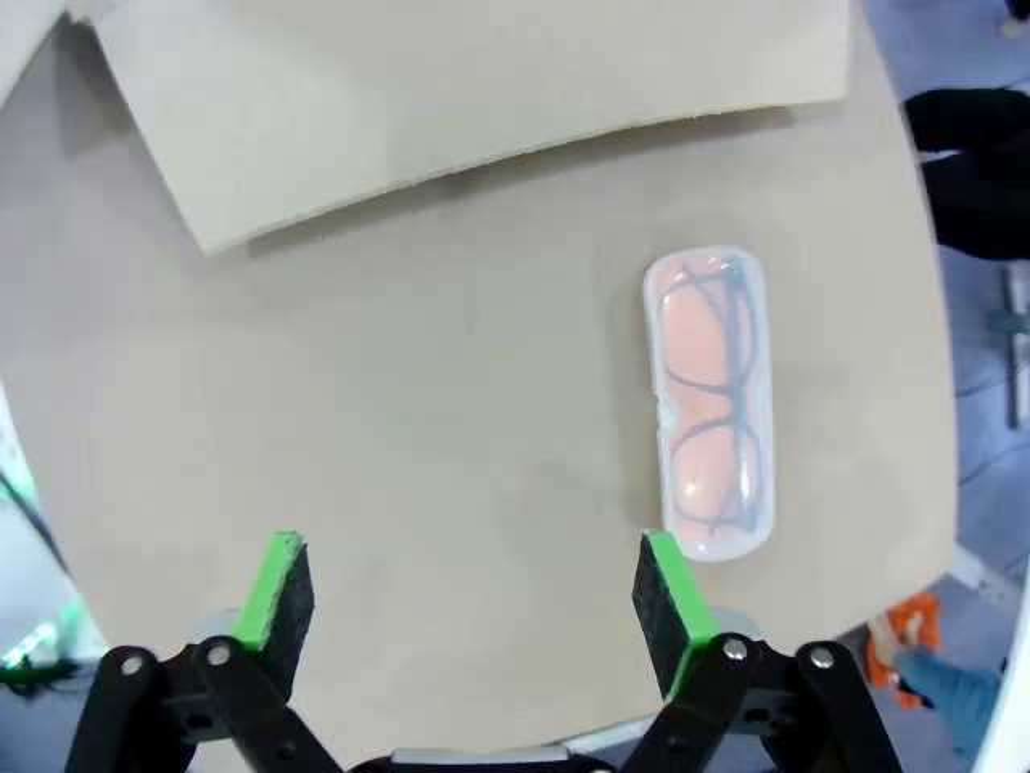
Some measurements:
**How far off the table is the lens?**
29.0 centimeters

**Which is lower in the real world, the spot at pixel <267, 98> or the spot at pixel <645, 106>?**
The spot at pixel <645, 106>

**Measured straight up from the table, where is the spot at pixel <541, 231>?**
0.0 centimeters

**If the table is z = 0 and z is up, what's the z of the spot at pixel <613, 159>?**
0.0 centimeters

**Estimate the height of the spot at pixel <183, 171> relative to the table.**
5.3 centimeters

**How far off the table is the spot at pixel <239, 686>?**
21.8 centimeters

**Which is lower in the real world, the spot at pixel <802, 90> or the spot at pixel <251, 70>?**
The spot at pixel <802, 90>

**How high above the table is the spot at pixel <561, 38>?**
5.6 centimeters

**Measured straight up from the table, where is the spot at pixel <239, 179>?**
4.4 centimeters

